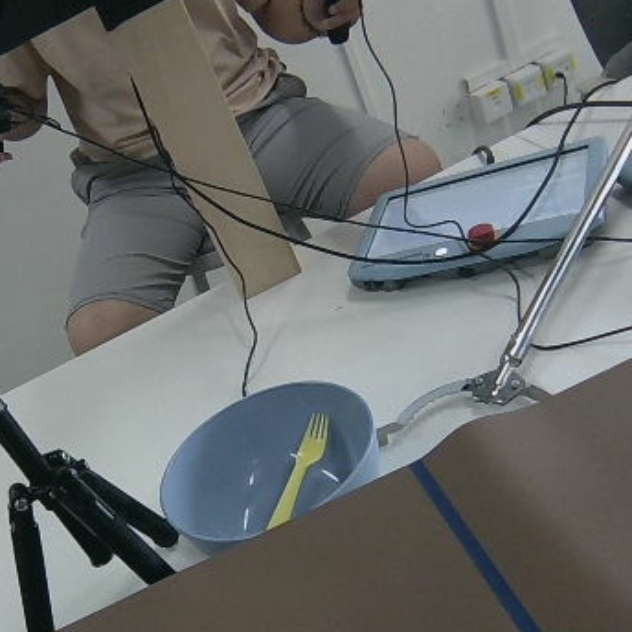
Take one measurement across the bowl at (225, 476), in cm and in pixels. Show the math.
Actual span ≈ 19.3 cm
Edges: (164, 508), (367, 410)
Apparent span = √((367 - 164)² + (508 - 410)²) = 225 px
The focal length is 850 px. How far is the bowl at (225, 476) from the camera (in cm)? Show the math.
Distance = focal length · actual span / apparent span = 850 · 19.3 / 225 = 72.9 cm
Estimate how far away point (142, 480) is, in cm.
95.4
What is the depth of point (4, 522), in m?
1.01
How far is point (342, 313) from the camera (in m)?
1.04
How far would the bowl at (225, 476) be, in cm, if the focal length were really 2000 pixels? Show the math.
Distance = focal length · actual span / apparent span = 2000 · 19.3 / 225 = 171.6 cm
